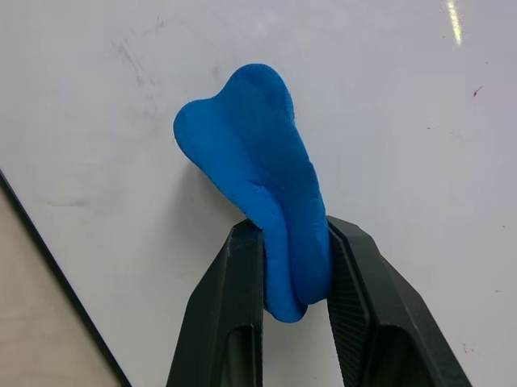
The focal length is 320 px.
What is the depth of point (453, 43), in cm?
11.4
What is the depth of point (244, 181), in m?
0.095
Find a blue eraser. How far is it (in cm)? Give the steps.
Pixel: (239, 135)
Endpoints: (219, 92), (327, 292)
Apparent size = √((327 − 219)² + (292 − 92)²) = 227 px
Physical size ≈ 7.0 cm
Distance from the camera = focal length × physical size ÷ apparent size = 320 × 7.0 ÷ 227 = 9.9 cm
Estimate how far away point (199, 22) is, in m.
0.125
